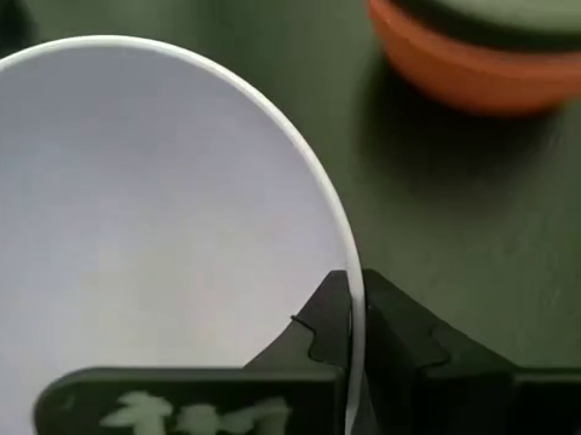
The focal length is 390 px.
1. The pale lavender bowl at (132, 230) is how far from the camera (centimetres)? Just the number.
15.5
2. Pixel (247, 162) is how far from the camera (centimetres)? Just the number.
13.1
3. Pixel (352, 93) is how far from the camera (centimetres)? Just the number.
22.9
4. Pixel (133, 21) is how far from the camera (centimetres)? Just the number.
27.5
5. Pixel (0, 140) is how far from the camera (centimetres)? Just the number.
13.4
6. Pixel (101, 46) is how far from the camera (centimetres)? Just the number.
11.5
